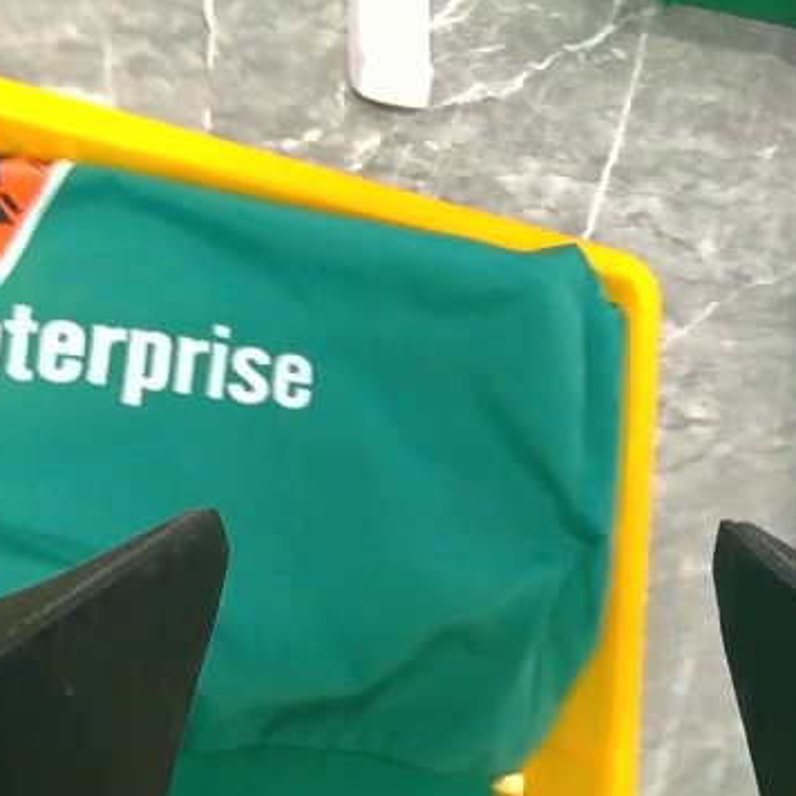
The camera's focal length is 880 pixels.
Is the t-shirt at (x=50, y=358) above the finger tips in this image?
Yes.
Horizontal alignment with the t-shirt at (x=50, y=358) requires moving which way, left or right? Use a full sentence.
Relative to the end effector, the t-shirt at (x=50, y=358) falls on the left.
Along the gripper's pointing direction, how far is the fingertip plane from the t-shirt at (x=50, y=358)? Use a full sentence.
To be level with the t-shirt at (x=50, y=358), the gripper must still advance 10.1 cm.
